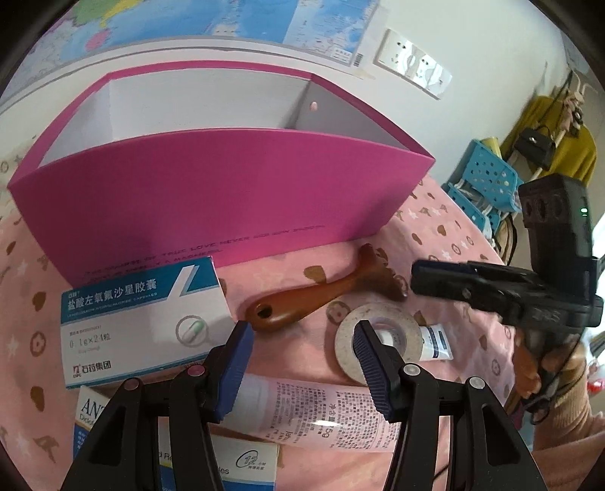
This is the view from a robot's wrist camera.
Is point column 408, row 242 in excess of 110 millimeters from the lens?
Yes.
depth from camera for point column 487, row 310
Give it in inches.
4.1
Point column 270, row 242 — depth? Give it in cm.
16.6
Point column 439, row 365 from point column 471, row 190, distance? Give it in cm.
82.5
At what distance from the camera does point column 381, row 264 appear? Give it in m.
0.195
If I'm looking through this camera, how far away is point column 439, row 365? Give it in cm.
16.3
